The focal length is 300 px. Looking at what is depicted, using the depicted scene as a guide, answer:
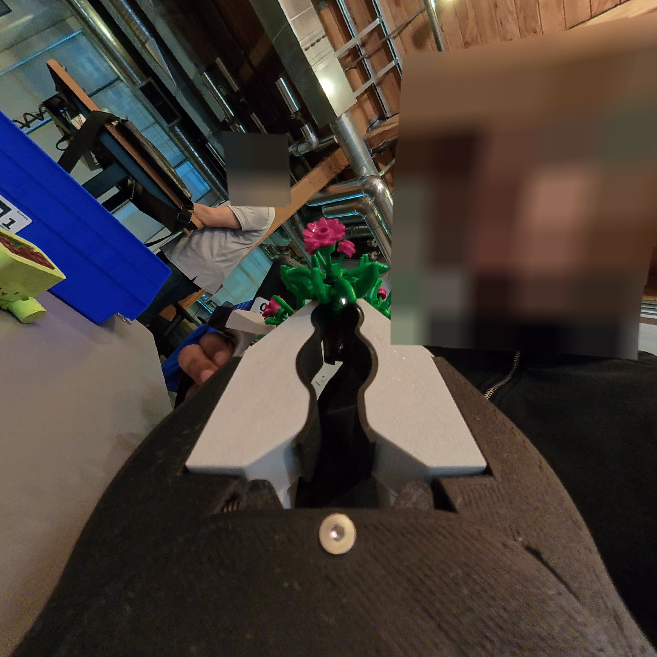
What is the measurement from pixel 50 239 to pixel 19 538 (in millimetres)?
328

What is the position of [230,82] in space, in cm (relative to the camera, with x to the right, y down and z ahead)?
(-115.3, -296.4, 370.4)

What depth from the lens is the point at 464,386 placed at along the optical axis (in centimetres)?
8.2

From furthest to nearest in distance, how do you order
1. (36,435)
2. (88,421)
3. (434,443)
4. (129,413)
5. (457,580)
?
(129,413) > (88,421) > (36,435) > (434,443) > (457,580)

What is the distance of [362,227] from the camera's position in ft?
11.682

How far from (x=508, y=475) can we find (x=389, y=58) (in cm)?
362.9

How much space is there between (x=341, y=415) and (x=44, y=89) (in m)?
6.926

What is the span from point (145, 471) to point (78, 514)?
104 mm

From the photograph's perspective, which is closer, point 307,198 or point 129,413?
point 129,413

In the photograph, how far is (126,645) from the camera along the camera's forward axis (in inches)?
1.61

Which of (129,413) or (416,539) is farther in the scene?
(129,413)

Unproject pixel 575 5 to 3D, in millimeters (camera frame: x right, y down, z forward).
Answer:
(1448, -1884, 1691)

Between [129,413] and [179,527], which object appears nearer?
[179,527]

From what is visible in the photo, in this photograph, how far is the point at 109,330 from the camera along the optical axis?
15.51 inches

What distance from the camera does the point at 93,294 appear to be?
358 millimetres

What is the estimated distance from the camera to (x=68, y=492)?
0.138 metres

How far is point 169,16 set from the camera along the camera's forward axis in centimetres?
357.0

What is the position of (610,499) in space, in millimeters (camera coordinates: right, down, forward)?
(188, 113, 194)

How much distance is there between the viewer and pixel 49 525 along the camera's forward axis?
119 millimetres

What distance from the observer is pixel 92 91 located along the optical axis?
16.243 ft

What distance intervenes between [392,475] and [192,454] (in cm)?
4.5

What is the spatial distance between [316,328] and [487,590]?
3.15 inches

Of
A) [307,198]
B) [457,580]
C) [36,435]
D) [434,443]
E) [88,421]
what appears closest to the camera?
[457,580]
